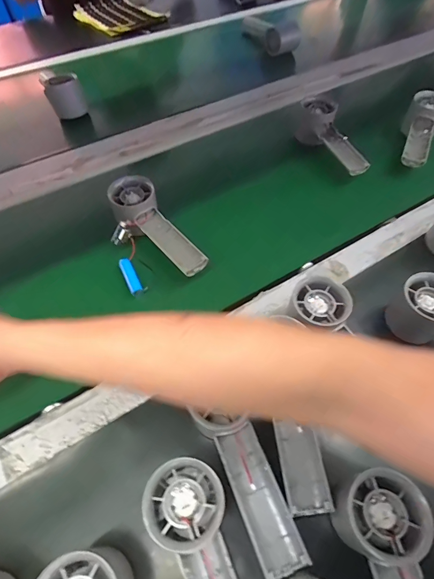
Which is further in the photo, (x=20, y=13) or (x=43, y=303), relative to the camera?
(x=20, y=13)

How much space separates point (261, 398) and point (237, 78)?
961 mm

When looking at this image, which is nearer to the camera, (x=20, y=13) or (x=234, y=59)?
(x=234, y=59)

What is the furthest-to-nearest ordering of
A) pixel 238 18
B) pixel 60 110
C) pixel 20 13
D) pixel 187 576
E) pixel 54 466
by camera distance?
pixel 20 13
pixel 238 18
pixel 60 110
pixel 54 466
pixel 187 576

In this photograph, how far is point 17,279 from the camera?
475mm

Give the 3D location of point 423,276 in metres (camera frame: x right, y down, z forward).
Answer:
(0.212, -0.013, 0.353)

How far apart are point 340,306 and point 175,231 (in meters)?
0.212

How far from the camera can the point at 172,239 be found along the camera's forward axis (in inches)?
16.47

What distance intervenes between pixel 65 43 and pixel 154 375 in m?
1.127

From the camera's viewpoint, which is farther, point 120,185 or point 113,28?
point 113,28

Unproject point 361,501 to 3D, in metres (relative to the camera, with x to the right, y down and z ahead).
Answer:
(0.106, 0.156, 0.253)

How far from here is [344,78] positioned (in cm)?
89.1

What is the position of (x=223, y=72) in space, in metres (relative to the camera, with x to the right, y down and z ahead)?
(0.019, -0.608, 0.965)

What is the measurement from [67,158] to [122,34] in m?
0.484

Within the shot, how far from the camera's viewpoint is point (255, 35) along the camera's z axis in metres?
0.770

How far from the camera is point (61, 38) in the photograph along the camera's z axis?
3.160 ft

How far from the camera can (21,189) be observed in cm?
49.4

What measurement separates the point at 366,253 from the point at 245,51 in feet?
2.236

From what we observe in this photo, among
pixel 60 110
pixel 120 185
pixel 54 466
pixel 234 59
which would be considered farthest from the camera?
pixel 234 59

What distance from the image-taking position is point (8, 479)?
302 millimetres

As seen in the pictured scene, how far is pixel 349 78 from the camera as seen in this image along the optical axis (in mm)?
875

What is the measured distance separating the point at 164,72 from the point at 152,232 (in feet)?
2.154

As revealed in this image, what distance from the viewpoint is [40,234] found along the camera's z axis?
48.6cm
